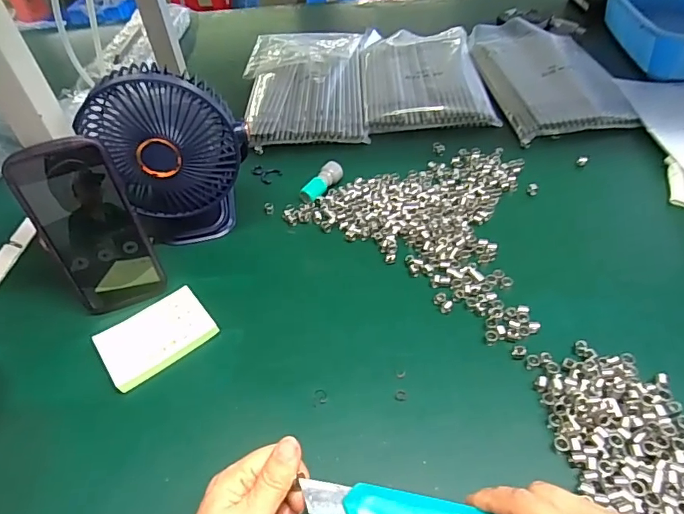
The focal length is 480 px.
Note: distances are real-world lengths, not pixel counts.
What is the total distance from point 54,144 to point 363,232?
0.977ft

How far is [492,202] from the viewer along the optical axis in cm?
54.3

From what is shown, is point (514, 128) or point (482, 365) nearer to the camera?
point (482, 365)

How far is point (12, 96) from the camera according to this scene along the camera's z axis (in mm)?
360

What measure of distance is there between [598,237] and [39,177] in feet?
1.731

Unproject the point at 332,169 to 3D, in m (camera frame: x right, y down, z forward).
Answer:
(-0.012, -0.107, 0.584)

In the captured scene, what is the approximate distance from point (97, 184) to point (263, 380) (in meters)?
0.221

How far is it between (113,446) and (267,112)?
0.502m

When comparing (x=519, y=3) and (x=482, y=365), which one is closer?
(x=482, y=365)

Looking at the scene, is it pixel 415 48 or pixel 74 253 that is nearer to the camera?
pixel 74 253

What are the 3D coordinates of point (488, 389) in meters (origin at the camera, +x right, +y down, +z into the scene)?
(0.120, 0.108, 0.388)

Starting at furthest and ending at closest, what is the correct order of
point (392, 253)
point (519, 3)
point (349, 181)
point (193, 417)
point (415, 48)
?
1. point (519, 3)
2. point (415, 48)
3. point (349, 181)
4. point (392, 253)
5. point (193, 417)

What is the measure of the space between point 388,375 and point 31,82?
0.364 meters

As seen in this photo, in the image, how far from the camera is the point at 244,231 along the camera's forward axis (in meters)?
0.549

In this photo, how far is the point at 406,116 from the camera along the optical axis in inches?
26.76

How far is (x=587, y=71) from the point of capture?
2.371ft

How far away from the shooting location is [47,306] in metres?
0.487

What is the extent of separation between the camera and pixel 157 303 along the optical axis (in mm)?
466

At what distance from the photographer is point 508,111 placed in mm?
672

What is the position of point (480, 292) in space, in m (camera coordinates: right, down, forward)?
(0.131, 0.034, 0.450)

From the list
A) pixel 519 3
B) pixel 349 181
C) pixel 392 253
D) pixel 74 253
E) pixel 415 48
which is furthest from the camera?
pixel 519 3

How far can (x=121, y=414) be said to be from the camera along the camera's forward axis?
0.392m

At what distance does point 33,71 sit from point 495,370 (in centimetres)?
43.8
